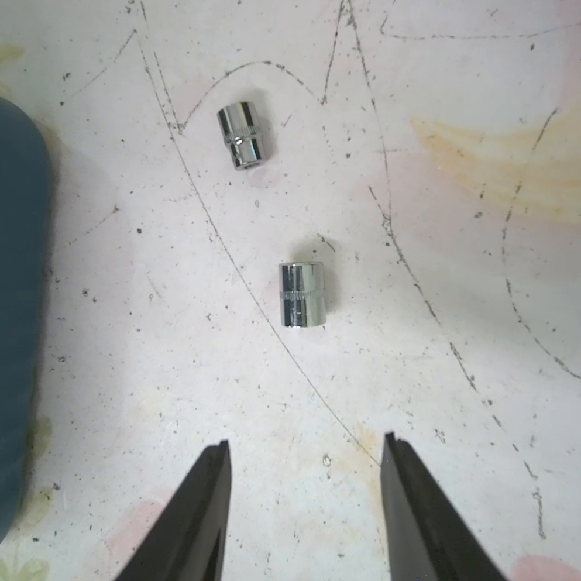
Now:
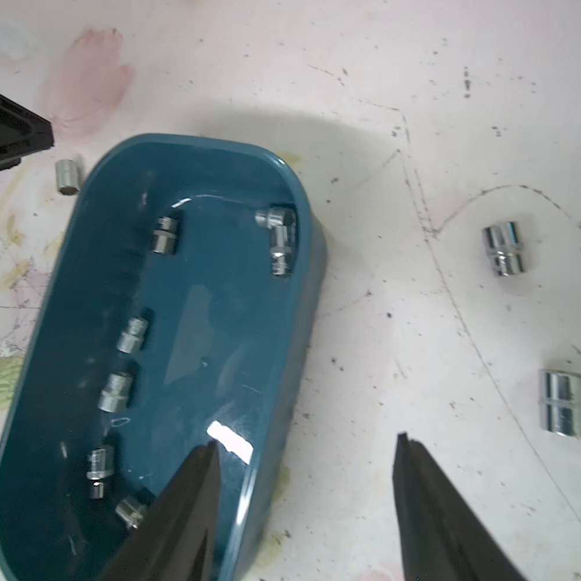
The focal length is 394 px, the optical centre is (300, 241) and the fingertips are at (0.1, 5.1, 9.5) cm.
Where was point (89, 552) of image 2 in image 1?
out of view
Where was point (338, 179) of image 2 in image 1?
[70, 74]
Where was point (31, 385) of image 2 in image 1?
out of view
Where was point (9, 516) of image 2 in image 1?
out of view
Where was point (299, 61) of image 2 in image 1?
out of view
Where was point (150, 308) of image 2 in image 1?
out of view
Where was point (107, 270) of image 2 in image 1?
out of view
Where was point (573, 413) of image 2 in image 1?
[306, 303]
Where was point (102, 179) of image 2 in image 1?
out of view
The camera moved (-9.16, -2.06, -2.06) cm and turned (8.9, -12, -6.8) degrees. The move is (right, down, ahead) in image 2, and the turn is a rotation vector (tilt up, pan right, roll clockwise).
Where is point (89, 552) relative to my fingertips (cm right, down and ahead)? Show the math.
In image 1: out of view, so can't triangulate
Estimated depth ≈ 25.6 cm
Right of the camera ≈ -13.8 cm
Down from the camera ≈ 18.9 cm
From the fingertips = (right, down, depth) - fingertips = (-13.8, 18.9, 25.6) - (0.1, 5.1, 9.5) = (-13.9, 13.8, 16.1) cm
Would closing now pinch that exact spot? no
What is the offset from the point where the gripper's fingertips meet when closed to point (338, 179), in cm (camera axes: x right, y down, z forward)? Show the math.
In image 1: (70, 74)
Lens distortion: small
Without the rotation = (70, 74) rotated by (-8.9, 12, 6.8) degrees = (193, 135)
Shift in x = 193 - 338 = -145 px
Pixels from centre = 193 - 300 = -107 px
Depth = (focal length · move right - pixels from centre · move ahead) / shift = (394 · (-9.16) - (-107) · (-2.06)) / (-145) = (-3609.04 - 220.42) / (-145) = -3829.46 / (-145) = 26.4 cm
Right of the camera ≈ 2.5 cm
Down from the camera ≈ -3.9 cm
From the fingertips = (right, down, depth) - fingertips = (2.5, -3.9, 26.4) - (0.1, 5.1, 9.5) = (2.4, -9.0, 16.9) cm
Would closing now pinch that exact spot? no
